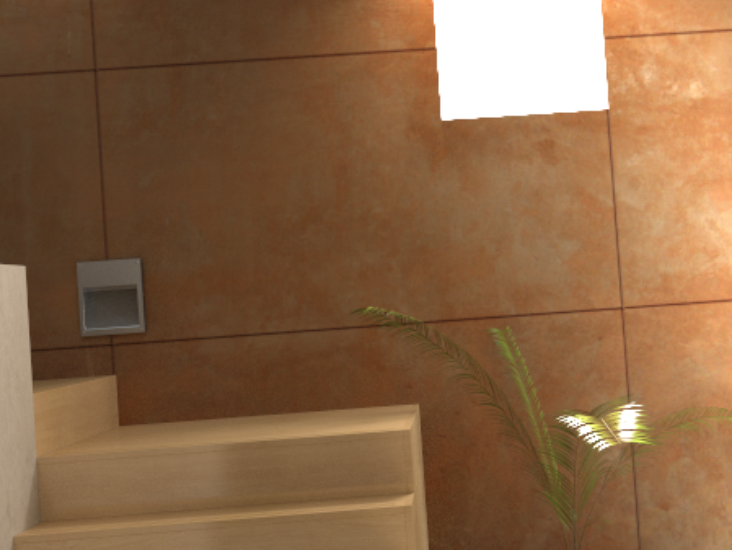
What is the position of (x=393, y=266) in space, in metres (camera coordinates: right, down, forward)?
(0.10, -0.03, 5.15)

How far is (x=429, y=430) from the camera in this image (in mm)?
5134

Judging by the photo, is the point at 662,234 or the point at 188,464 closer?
the point at 188,464

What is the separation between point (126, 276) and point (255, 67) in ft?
2.83

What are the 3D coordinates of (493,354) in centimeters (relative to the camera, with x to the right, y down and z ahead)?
(45, 28, 512)

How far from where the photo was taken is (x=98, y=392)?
16.2 feet

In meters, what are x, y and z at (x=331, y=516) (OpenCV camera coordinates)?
(-0.09, 0.64, 3.90)

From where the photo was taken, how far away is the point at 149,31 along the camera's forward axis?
17.1 feet

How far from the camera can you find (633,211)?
5.10 m

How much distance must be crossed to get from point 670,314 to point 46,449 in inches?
85.7

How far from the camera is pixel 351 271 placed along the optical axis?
516 centimetres

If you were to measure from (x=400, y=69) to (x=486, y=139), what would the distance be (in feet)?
1.30

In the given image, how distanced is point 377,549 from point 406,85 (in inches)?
74.7

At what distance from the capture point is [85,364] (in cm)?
521

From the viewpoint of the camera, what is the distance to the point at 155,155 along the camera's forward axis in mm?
5212

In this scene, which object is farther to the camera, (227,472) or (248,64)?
(248,64)

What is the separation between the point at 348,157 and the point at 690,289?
131 cm

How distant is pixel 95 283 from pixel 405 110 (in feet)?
4.08

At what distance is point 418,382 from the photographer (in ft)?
16.9

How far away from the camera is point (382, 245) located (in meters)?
5.15

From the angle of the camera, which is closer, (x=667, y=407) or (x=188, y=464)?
(x=188, y=464)
